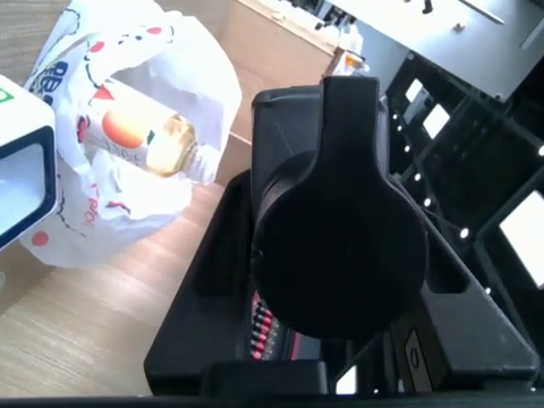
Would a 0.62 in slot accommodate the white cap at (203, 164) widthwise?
no
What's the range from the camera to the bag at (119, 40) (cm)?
around 31.7 cm
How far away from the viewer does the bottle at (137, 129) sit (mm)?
around 339 mm
